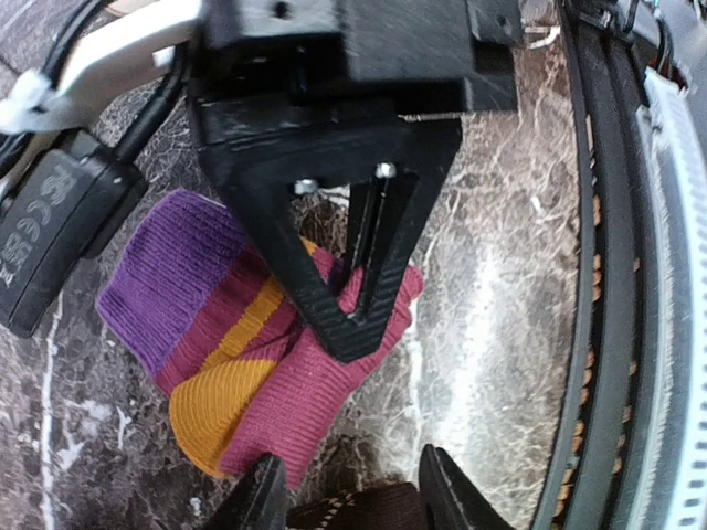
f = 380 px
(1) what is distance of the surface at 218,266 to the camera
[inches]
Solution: About 5.5 inches.
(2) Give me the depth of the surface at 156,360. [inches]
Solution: About 5.3 inches.
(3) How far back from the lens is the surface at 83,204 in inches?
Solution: About 2.6 inches.
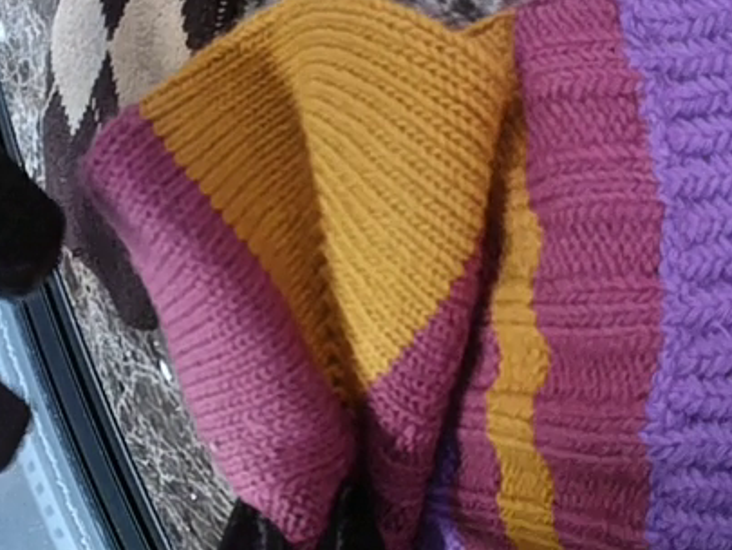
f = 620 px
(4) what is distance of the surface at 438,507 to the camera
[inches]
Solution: About 3.1 inches.
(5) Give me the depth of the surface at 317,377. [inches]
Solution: About 2.9 inches.
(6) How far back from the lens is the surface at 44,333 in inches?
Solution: About 7.8 inches.
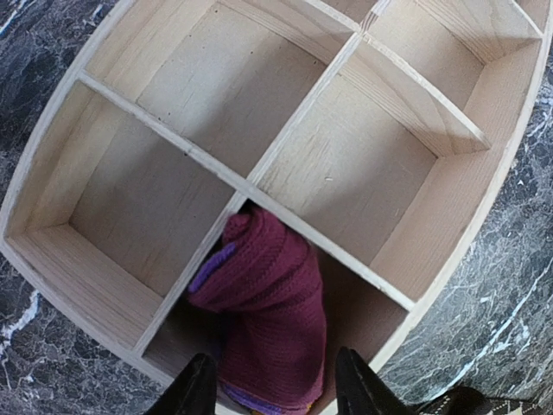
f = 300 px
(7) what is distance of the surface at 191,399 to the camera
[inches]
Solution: About 2.4 inches.
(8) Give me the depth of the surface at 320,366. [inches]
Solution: About 3.9 inches.
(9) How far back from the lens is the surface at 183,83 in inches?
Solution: About 5.2 inches.
